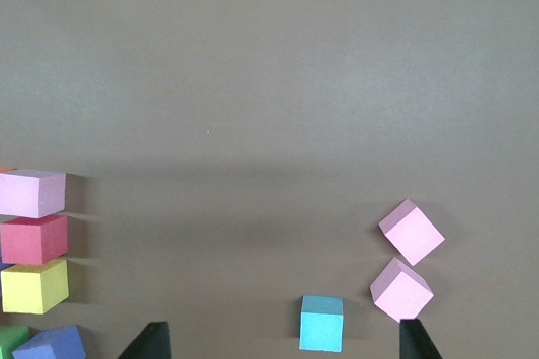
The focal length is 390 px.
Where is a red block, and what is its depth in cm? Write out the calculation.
Pixel: (31, 242)
Opposite edges: (32, 219), (35, 264)
Size in pixels = √((35 − 32)² + (264 − 219)²) = 45 px
True size ≈ 6.6 cm
Depth = focal length × true size / size in pixels = 390 × 6.6 / 45 = 57.2 cm
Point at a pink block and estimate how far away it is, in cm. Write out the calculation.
Pixel: (407, 227)
Opposite edges: (392, 211), (428, 252)
Size in pixels = √((428 − 392)² + (252 − 211)²) = 55 px
True size ≈ 7.7 cm
Depth = focal length × true size / size in pixels = 390 × 7.7 / 55 = 54.6 cm
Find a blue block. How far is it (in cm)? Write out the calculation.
Pixel: (322, 315)
Opposite edges: (320, 350), (323, 296)
Size in pixels = √((323 − 320)² + (350 − 296)²) = 54 px
True size ≈ 7.7 cm
Depth = focal length × true size / size in pixels = 390 × 7.7 / 54 = 55.6 cm
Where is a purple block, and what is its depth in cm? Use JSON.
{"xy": [29, 193], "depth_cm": 54.4}
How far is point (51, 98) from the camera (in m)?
0.58
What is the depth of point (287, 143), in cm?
58.4
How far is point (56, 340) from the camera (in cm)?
59.6
